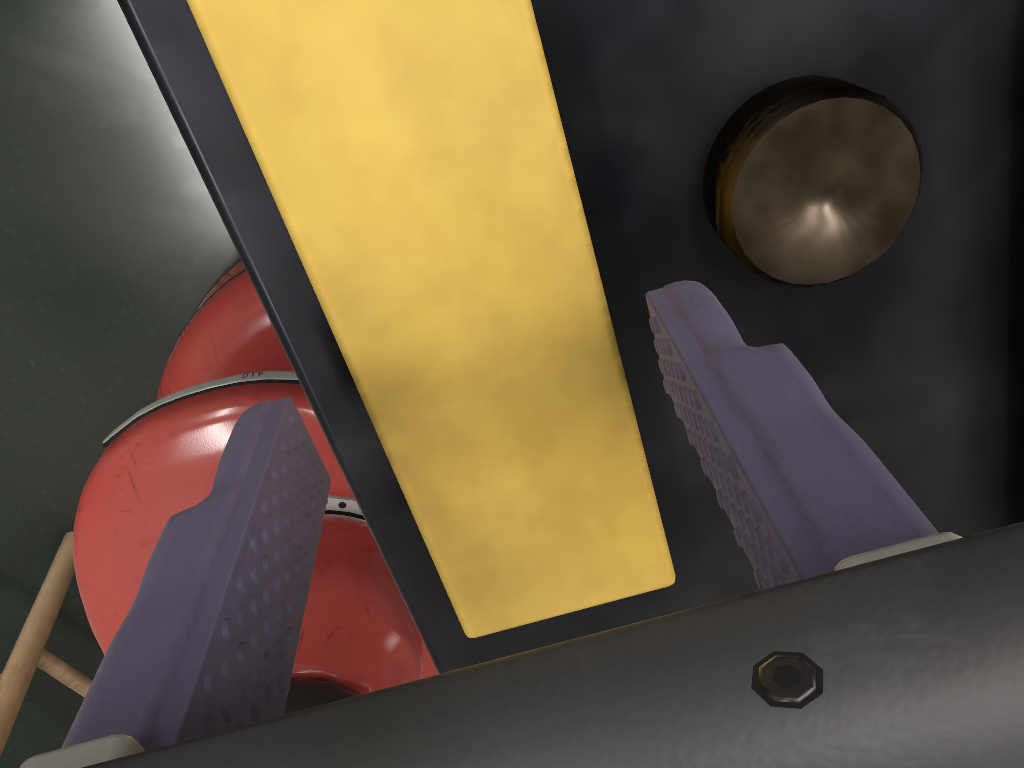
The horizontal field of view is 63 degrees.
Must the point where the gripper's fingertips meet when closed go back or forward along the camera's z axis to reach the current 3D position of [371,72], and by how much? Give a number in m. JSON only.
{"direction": "back", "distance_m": 0.021}

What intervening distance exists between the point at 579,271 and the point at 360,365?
44mm

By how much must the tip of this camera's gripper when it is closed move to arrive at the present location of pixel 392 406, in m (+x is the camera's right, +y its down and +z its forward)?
(-0.017, 0.003, 0.008)

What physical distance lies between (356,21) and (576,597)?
12.5cm

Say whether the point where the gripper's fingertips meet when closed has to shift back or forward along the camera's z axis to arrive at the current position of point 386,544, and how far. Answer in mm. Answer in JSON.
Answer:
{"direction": "forward", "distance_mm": 41}

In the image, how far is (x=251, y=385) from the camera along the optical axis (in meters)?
0.601

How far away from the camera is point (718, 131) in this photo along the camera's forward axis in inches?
6.05

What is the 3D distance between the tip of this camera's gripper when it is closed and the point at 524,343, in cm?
1.2

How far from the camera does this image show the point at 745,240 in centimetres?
14.8

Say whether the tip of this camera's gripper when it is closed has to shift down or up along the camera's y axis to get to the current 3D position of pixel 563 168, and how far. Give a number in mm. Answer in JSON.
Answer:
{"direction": "up", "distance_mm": 37}

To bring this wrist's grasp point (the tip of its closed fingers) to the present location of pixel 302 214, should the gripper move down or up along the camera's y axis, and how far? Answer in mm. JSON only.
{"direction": "up", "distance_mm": 30}

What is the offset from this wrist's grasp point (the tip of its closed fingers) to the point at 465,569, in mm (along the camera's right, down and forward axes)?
(-4, 39, 29)

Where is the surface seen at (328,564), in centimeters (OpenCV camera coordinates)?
(-12.5, 12.3, 57.0)

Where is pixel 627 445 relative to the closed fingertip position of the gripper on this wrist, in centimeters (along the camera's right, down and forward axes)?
(2.9, 1.1, 1.6)

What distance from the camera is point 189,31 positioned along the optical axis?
0.457ft

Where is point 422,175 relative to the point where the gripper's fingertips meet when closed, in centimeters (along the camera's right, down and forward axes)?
(-0.9, -3.6, -1.3)

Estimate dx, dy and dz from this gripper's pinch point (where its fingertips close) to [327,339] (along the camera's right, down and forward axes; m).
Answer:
(-0.031, -0.010, 0.015)

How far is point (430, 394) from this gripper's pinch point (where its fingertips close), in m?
0.012

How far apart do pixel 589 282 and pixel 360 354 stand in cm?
4.4

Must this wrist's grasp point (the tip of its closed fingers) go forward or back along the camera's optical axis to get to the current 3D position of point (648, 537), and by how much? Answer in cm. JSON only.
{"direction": "forward", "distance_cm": 2.8}
